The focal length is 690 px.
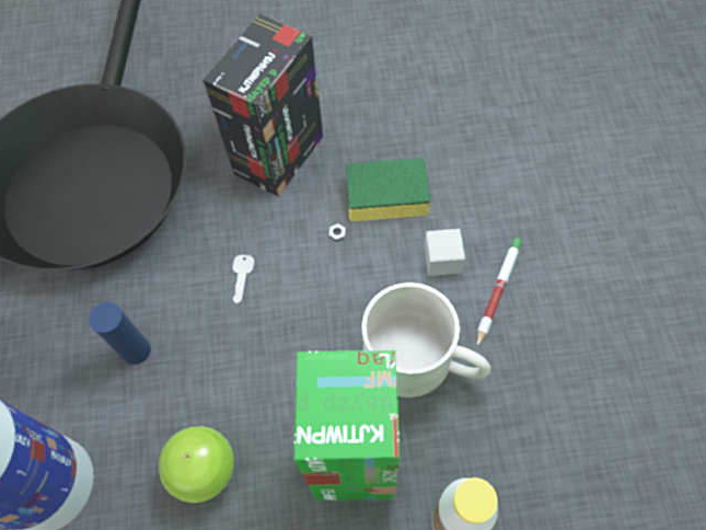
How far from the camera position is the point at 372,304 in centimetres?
63.0

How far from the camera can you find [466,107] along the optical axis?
822 mm

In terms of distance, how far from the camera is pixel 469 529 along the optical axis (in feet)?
1.669

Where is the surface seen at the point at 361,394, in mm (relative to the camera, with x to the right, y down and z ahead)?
(6, 89, 477)

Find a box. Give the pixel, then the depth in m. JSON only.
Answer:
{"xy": [347, 424], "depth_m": 0.468}

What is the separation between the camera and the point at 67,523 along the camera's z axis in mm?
625

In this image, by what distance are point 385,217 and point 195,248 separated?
20.8 cm

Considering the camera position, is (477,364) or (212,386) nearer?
(477,364)

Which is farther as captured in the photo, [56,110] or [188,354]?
[56,110]

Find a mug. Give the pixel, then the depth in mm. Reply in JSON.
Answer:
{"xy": [418, 337], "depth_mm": 690}

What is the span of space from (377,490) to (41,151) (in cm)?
54.9

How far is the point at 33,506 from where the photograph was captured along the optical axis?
0.554 meters

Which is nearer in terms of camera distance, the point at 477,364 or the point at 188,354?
the point at 477,364

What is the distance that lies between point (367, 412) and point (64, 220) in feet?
1.523

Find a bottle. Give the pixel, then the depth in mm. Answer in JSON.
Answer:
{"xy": [464, 513], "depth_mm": 488}

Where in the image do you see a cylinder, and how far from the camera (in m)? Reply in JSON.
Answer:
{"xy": [119, 333], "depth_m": 0.625}

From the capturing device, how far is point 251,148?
71.1 centimetres

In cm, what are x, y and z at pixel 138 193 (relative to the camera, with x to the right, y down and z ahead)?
(-24.0, -8.0, 77.8)

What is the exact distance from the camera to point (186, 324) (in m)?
0.709

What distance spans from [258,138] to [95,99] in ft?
0.810

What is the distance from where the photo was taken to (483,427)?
0.651m
